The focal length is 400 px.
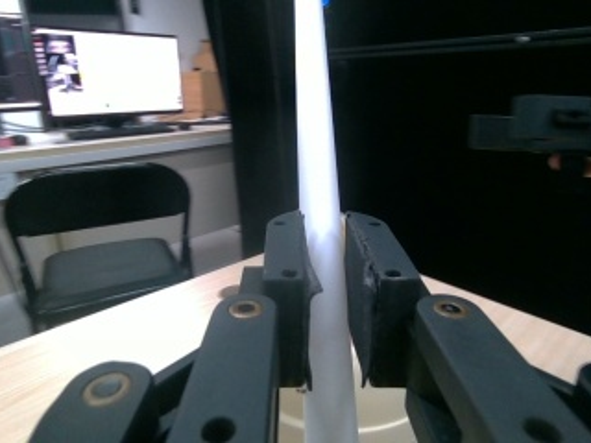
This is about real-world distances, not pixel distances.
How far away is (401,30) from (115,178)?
976 mm

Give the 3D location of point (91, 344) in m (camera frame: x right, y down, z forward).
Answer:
(-0.248, 0.149, 0.478)

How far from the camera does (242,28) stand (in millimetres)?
1485

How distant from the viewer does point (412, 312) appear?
0.08 metres

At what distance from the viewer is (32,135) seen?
1.59 m

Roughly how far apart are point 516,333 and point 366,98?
42.83 inches

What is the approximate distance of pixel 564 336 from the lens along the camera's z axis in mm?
496

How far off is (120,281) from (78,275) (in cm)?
14.2

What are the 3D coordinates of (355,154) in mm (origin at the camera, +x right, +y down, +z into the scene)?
(224, -254, 1515)

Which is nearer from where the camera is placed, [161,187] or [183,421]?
[183,421]

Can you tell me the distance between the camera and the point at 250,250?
1.83 metres

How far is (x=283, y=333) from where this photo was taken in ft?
0.26

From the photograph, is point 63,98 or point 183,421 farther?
point 63,98

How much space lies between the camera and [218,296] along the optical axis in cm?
59.0

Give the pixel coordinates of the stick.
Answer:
(318,167)

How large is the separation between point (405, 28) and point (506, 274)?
806 mm

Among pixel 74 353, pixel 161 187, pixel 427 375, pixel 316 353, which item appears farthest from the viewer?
pixel 161 187

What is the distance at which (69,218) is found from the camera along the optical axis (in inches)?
38.02
